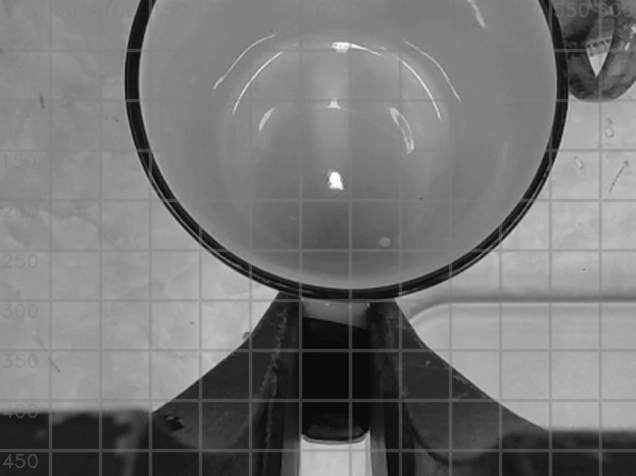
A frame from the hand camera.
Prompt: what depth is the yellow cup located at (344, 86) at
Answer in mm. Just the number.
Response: 172

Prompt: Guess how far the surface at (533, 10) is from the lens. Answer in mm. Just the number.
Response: 125

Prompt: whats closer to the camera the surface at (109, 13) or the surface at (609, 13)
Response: surface at (609, 13)

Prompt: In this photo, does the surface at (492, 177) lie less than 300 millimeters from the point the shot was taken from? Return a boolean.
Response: true

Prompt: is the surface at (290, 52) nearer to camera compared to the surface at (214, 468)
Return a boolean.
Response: false

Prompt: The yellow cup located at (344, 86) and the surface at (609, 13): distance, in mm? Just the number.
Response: 153

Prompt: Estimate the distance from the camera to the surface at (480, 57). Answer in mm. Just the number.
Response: 147

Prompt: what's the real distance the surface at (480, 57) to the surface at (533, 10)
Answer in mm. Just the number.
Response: 23

